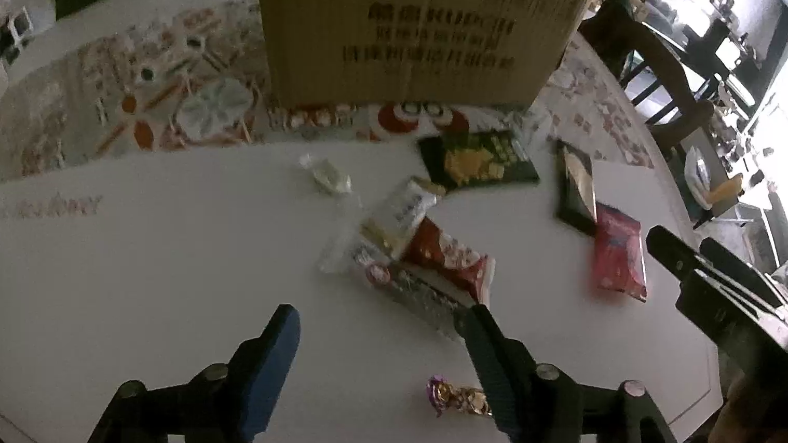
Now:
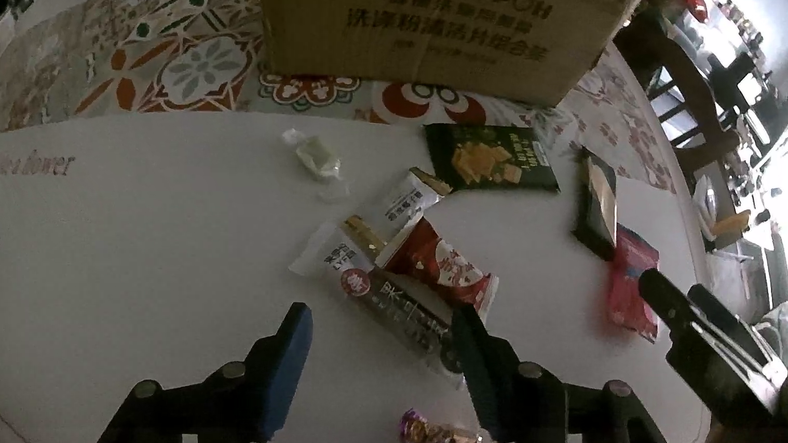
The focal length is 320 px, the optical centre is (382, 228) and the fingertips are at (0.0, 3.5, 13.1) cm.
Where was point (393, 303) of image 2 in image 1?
[410, 286]
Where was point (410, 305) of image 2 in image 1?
[424, 287]
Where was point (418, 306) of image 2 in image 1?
[430, 287]
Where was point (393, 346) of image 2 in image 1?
[414, 321]
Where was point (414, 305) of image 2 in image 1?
[427, 286]
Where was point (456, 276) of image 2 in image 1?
[458, 259]
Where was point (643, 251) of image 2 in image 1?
[624, 223]
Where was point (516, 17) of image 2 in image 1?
[484, 37]
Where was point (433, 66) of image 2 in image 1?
[418, 86]
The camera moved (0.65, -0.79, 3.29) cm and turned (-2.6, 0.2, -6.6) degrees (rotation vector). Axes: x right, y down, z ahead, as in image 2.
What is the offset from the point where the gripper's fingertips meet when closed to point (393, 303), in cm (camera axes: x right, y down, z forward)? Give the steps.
Same point in image 1: (410, 286)
Lens distortion: small
Corrected for the turn = (410, 286) rotated by (2.6, -0.2, 6.6) degrees = (403, 274)
Parallax in y = 274 - 303 = -29 px
Pixels from centre = 274 - 228 = 46 px
Depth = (focal length · move down - pixels from centre · move ahead) / parallax = (320 · (-0.79) - 46 · 3.29) / (-29) = (-252.8 - 151.34) / (-29) = -404.14 / (-29) = 13.9 cm
Right of the camera = (x - centre x) · depth / focal length = (393 - 382) · 13.9 / 320 = 0.5 cm
Down from the camera = (y - centre y) · depth / focal length = (303 - 228) · 13.9 / 320 = 3.3 cm
Offset = (right, down, depth) - fingertips = (0.5, 3.3, 13.9) - (0.0, 3.5, 13.1) = (0.5, -0.2, 0.8) cm
If I closed now, would that point be between the fingertips? maybe
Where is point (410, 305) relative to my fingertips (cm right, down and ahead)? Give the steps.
Same point in image 1: (424, 287)
Lens distortion: small
Corrected for the turn = (424, 287) rotated by (2.6, -0.2, 6.6) degrees = (416, 276)
Parallax in y = 276 - 305 = -29 px
Pixels from centre = 276 - 228 = 48 px
Depth = (focal length · move down - pixels from centre · move ahead) / parallax = (320 · (-0.79) - 48 · 3.29) / (-29) = (-252.8 - 157.92) / (-29) = -410.72 / (-29) = 14.2 cm
Right of the camera = (x - centre x) · depth / focal length = (410 - 382) · 14.2 / 320 = 1.2 cm
Down from the camera = (y - centre y) · depth / focal length = (305 - 228) · 14.2 / 320 = 3.4 cm
Offset = (right, down, depth) - fingertips = (1.2, 3.4, 14.2) - (0.0, 3.5, 13.1) = (1.2, -0.1, 1.1) cm
If I closed now, would that point be between the fingertips? maybe
